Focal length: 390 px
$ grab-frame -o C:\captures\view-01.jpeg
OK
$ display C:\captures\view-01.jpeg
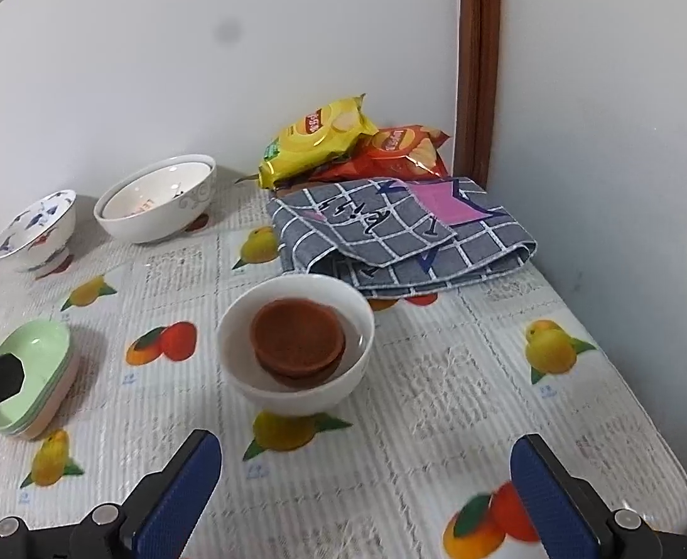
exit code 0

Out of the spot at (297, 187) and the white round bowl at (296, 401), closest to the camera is the white round bowl at (296, 401).
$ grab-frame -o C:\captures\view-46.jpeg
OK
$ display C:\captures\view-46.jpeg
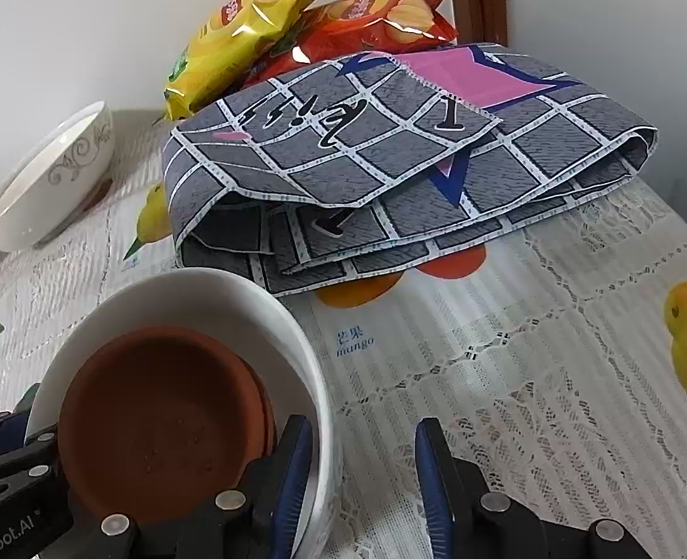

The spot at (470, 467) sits 80 mm from the camera.
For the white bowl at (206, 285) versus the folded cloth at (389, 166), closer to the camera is the white bowl.
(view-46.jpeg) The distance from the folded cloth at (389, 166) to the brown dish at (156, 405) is 149 mm.
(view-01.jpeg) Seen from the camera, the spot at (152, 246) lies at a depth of 503 mm.
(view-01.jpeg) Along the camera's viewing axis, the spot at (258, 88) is 567 mm out.
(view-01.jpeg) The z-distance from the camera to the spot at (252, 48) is 523 mm.
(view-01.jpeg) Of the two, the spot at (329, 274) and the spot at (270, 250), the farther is the spot at (270, 250).
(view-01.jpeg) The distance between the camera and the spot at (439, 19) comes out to 546 mm.
